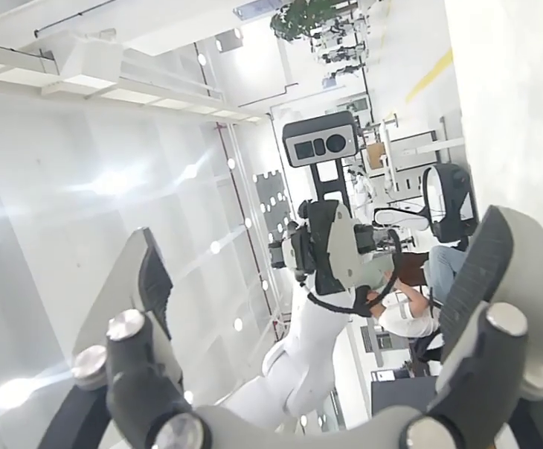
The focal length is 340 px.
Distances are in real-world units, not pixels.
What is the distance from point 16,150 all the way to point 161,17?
8.853 ft

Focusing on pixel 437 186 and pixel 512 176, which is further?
pixel 437 186

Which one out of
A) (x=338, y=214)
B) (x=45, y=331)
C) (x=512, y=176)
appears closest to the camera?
(x=338, y=214)

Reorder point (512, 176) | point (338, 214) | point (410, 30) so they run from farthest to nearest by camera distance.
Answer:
point (410, 30) > point (512, 176) > point (338, 214)

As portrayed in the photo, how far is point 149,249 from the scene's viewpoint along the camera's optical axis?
10.7cm

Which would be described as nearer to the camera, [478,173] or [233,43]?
[478,173]

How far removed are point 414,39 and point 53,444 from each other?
4475 mm

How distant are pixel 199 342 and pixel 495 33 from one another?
5.95m

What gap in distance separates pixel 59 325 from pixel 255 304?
3391 mm

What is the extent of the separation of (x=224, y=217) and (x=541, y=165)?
643.4 cm

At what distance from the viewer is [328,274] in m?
0.21

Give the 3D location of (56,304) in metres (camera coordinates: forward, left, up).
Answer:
(4.355, 2.540, -0.945)

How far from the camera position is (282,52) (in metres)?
6.36

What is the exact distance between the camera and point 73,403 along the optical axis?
0.265 feet

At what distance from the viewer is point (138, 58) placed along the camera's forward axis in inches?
218.91

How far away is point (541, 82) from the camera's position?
0.800ft

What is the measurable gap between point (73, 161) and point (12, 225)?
1074 mm

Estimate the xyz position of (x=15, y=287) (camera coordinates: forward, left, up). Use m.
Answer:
(4.170, 2.857, -0.698)

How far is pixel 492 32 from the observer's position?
31.0 centimetres

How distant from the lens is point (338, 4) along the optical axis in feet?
17.35

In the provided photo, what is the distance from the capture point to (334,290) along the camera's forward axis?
0.694 ft

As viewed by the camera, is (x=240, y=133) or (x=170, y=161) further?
(x=240, y=133)

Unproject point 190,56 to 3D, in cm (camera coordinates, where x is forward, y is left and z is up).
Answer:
(647.1, 152.1, 327.2)
